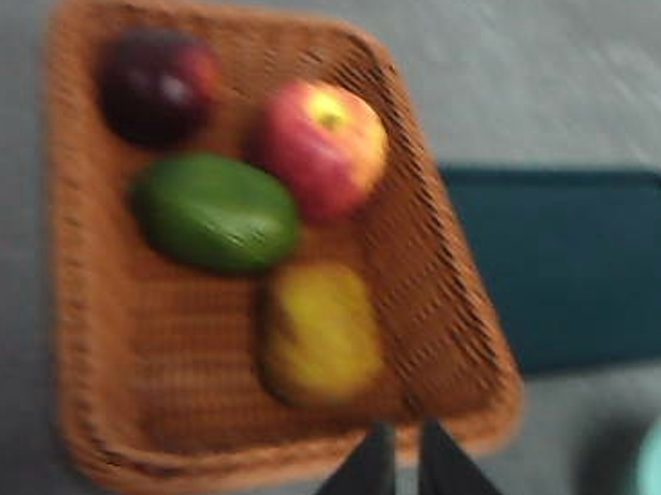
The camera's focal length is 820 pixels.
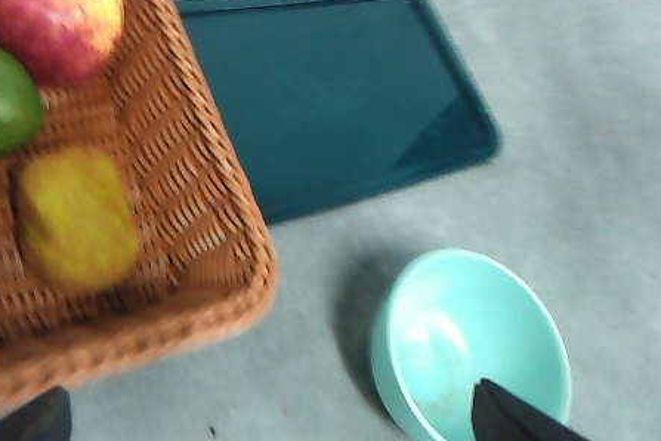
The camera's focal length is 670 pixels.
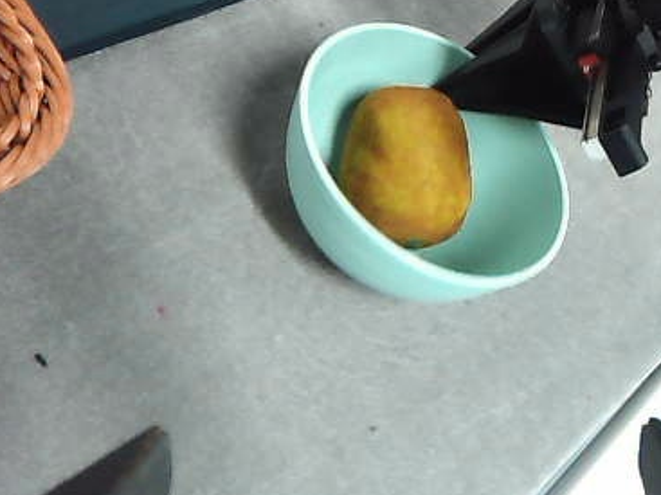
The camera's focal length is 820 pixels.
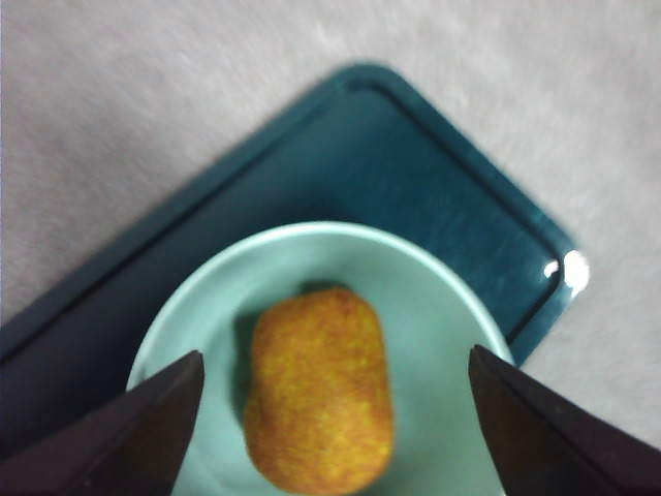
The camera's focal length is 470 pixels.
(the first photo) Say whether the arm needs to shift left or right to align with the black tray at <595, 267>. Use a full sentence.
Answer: For alignment with the black tray at <595, 267>, the direction of travel is right.
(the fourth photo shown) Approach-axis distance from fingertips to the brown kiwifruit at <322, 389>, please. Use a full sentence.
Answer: The approach-axis offset between the TCP and the brown kiwifruit at <322, 389> is 26 millimetres.
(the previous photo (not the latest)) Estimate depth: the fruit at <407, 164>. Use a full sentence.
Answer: The depth of the fruit at <407, 164> is 317 millimetres.
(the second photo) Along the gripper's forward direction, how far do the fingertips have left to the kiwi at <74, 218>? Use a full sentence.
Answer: Ignoring sideways offset, the kiwi at <74, 218> is ahead of the fingertips along the tool axis by 188 millimetres.
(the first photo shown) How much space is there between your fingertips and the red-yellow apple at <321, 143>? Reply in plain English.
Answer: Distance from the fingertips to the red-yellow apple at <321, 143>: 311 millimetres.
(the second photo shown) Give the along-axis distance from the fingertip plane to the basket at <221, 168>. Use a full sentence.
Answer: Depth-wise, along the approach, the basket at <221, 168> lies in front of the fingers by 228 millimetres.
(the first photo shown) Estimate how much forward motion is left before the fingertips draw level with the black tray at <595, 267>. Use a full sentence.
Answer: The axial distance from the jaws to the black tray at <595, 267> is 398 millimetres.
